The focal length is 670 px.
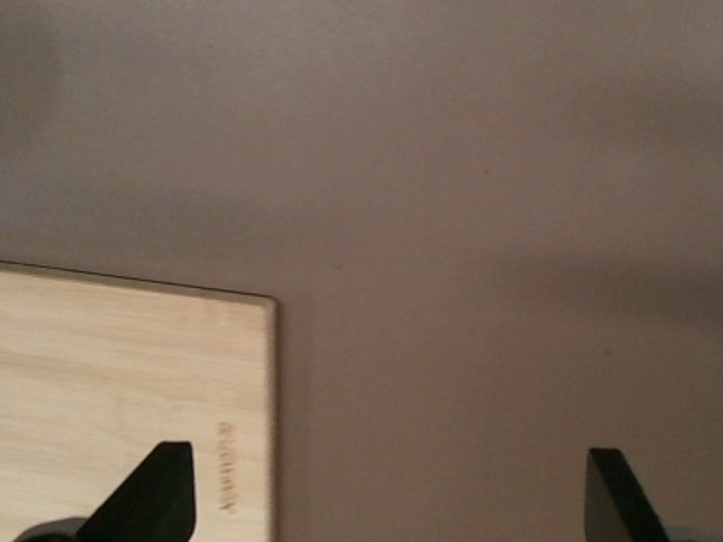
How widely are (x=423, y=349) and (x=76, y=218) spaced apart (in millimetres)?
231

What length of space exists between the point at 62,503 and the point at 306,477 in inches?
7.01

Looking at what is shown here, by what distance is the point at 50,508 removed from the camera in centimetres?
50.2

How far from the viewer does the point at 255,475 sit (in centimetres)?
45.3

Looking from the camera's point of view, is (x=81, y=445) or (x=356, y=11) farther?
(x=81, y=445)

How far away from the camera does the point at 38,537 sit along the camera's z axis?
116 mm

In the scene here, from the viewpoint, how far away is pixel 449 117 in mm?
360

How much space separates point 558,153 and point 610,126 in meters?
0.031

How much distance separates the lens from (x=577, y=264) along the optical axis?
1.214ft

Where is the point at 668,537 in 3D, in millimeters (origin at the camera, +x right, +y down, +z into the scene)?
(55, 47, 115)

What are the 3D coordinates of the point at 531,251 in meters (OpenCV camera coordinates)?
(0.098, -0.011, 0.374)

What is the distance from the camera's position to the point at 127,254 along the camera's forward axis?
43.4 cm

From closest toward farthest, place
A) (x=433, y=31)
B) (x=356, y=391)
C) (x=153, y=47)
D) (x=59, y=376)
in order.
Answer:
(x=433, y=31) < (x=153, y=47) < (x=356, y=391) < (x=59, y=376)

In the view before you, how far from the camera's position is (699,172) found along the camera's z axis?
33.8cm

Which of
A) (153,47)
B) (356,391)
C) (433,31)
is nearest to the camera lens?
(433,31)

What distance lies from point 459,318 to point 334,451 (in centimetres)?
12.8

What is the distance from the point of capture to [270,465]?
45.1cm

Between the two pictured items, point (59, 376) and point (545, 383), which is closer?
point (545, 383)

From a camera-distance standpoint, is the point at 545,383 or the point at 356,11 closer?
the point at 356,11

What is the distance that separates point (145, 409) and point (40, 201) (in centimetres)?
14.8

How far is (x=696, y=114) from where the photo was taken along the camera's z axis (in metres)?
0.329

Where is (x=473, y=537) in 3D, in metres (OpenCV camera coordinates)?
(0.075, 0.177, 0.445)

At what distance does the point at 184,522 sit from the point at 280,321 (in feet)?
0.894
